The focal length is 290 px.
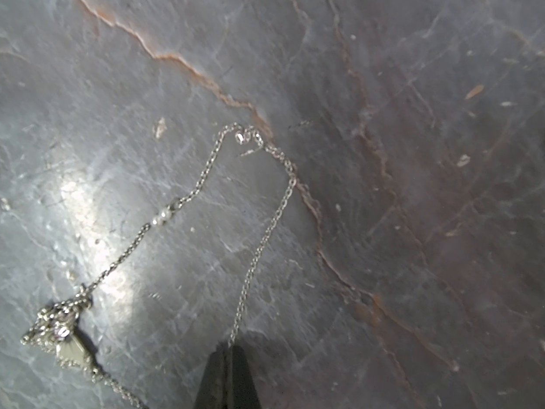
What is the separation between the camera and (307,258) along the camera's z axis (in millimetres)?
106

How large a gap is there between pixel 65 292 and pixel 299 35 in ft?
0.368

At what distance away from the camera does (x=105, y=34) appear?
87 millimetres

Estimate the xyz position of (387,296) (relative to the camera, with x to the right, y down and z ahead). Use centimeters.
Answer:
(4.0, 3.1, 11.4)

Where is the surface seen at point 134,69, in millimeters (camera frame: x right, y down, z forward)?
(-45, -41, 89)

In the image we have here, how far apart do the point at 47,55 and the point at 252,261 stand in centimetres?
9.1

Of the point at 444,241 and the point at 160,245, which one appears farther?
the point at 444,241

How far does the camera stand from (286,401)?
0.107 meters

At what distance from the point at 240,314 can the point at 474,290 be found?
87 millimetres

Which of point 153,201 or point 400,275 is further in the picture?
point 400,275

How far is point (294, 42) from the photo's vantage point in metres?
0.101

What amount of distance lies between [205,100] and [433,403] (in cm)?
13.3

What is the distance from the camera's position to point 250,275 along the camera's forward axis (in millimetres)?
102

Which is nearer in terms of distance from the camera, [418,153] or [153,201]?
[153,201]

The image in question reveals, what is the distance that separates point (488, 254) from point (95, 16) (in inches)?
6.16

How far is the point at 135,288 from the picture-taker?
0.304 feet

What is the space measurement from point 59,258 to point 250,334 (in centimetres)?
6.9

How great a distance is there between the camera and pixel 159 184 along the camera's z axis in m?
0.093

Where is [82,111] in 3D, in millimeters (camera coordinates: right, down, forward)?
(-62, -28, 86)

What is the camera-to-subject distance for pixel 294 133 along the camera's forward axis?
10.3cm

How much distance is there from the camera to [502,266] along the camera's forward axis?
123 millimetres
